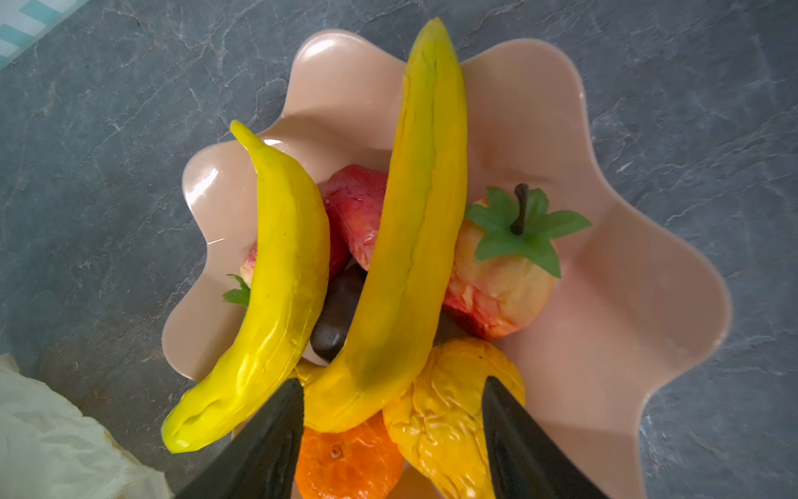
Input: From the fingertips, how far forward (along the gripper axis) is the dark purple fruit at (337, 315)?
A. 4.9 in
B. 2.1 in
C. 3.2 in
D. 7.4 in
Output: B
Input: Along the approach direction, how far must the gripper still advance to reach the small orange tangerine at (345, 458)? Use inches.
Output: 0.6 in
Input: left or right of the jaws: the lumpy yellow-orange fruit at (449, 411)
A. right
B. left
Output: A
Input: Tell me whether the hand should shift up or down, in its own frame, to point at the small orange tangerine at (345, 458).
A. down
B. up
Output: A
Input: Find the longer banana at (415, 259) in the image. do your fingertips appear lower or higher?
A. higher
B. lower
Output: B
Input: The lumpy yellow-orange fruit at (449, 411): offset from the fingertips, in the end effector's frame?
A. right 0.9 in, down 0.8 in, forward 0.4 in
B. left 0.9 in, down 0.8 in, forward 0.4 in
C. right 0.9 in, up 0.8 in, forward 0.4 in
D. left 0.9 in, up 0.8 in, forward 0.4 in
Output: A
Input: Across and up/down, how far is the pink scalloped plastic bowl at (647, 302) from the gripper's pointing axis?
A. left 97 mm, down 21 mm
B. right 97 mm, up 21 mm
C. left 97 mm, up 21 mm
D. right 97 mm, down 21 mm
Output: B
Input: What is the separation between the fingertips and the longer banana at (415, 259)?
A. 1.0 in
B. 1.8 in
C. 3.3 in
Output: B
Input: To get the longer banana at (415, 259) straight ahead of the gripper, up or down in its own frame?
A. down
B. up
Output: B
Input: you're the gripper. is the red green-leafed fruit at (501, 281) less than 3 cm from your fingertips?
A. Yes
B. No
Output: B
